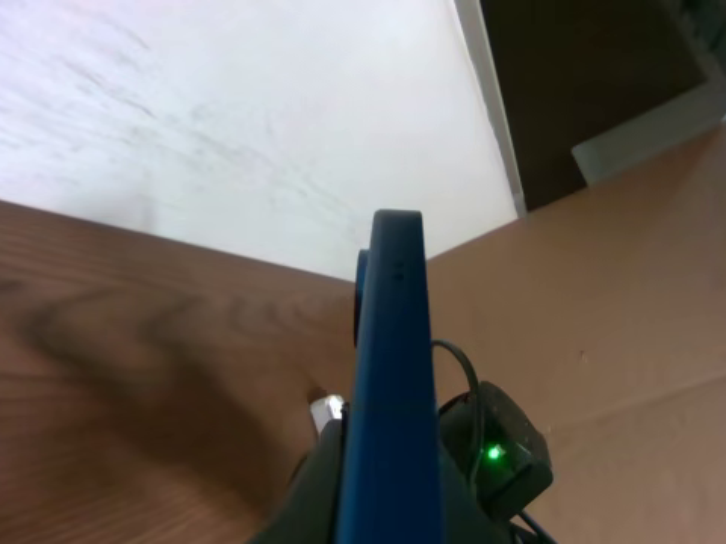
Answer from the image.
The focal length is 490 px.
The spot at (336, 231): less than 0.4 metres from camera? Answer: no
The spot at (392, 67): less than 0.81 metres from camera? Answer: yes
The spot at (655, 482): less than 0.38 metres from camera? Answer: no
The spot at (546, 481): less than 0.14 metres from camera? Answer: no
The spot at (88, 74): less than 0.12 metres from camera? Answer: no
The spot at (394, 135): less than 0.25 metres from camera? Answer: no
